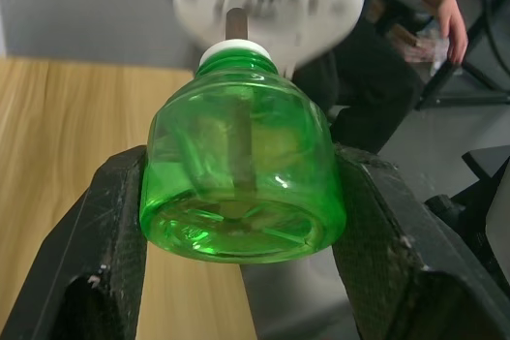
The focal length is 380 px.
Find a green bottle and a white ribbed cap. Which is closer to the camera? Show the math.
Green bottle: at (240, 189), depth ≈ 6.8 cm
White ribbed cap: at (236, 44), depth ≈ 9.6 cm
Comparison: 6.8 < 9.6
Closer to the camera: green bottle
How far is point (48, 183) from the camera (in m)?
0.383
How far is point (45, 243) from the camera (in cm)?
6.4
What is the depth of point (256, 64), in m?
0.094
